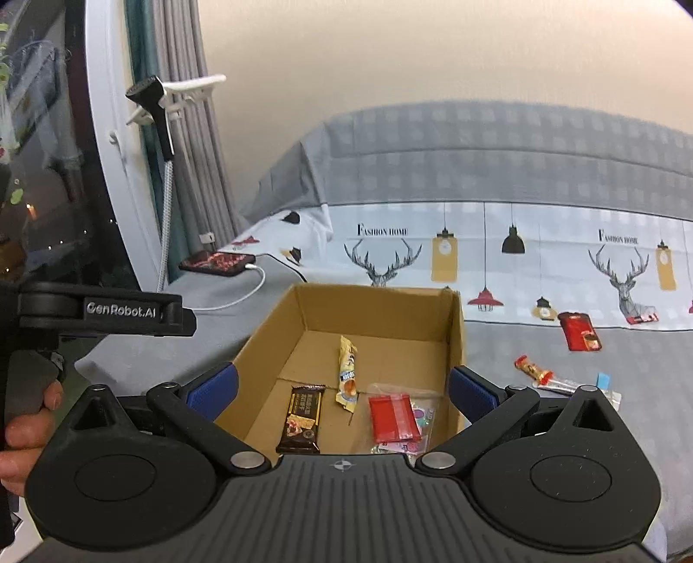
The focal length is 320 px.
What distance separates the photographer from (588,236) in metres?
0.60

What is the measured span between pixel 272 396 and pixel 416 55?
92.6 centimetres

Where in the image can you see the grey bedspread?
(642,393)

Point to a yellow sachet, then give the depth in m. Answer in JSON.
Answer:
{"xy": [348, 375], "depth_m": 0.465}

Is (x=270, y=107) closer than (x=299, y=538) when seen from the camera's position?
No

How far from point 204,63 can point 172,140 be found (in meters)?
0.44

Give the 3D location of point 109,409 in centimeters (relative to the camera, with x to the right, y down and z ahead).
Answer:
(-6.4, 3.2, 6.7)

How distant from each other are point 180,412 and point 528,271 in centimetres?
75.5

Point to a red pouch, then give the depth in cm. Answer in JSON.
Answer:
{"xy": [579, 331], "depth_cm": 51.4}

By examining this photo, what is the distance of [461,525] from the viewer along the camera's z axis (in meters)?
0.04

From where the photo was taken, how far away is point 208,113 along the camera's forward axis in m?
0.99

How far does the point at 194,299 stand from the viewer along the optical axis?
0.49m

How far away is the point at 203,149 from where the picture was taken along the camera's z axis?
3.272 ft

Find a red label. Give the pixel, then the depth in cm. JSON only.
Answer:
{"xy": [396, 418], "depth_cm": 38.8}

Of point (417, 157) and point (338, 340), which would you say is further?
point (417, 157)

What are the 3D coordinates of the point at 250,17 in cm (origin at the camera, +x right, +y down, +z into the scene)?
(-32.1, -94.2, 79.1)

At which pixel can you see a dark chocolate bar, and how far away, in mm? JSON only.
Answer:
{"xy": [301, 418], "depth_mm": 412}

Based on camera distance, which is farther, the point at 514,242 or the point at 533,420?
the point at 514,242

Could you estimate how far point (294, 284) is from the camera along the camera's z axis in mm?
567

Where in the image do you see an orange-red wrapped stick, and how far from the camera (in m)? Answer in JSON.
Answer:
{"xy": [533, 368], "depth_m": 0.465}

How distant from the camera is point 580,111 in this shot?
1.812 ft

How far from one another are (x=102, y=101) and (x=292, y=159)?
79.5cm

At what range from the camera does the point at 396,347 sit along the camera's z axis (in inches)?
21.46
